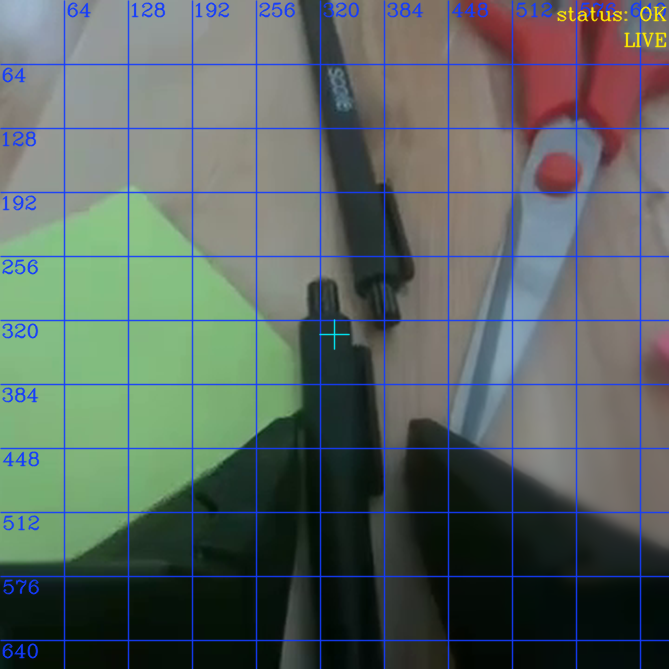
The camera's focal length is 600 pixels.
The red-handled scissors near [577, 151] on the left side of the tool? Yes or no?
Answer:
no
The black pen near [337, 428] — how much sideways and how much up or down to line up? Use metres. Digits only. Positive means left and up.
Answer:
(+0.004, +0.003)
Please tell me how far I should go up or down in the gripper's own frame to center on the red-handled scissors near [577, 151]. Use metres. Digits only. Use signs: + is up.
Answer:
+0.047
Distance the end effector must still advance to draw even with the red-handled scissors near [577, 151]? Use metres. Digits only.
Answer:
0.059
